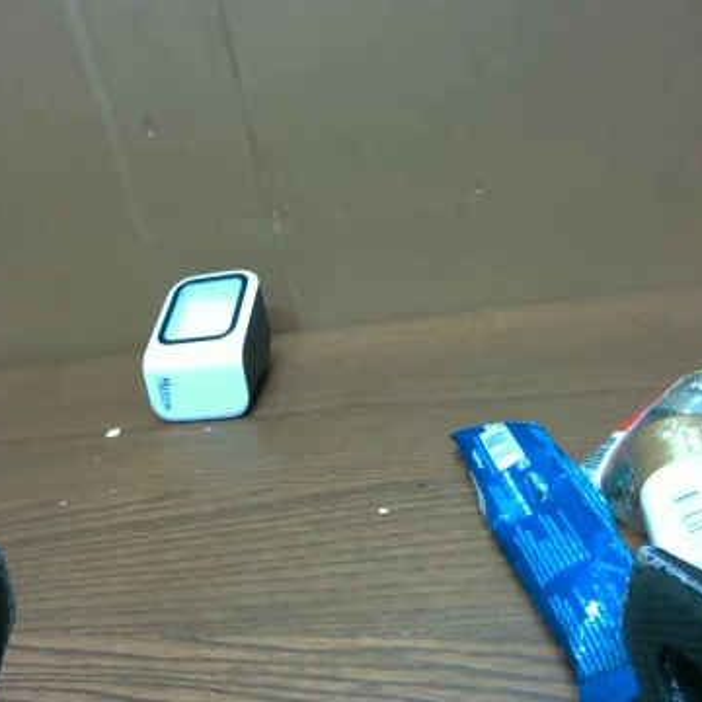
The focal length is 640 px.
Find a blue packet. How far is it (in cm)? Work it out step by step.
Location: (543, 506)
Endpoints: (519, 579), (616, 527)
Span in pixels = sqrt((616 - 519)^2 + (579 - 527)^2) = 110 px
Real span ≈ 5.1 cm
Distance from the camera = focal length * real span / span in pixels = 640 * 5.1 / 110 = 29.7 cm
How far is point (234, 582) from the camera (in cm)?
35.8
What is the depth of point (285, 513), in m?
0.402
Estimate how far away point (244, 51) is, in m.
0.554
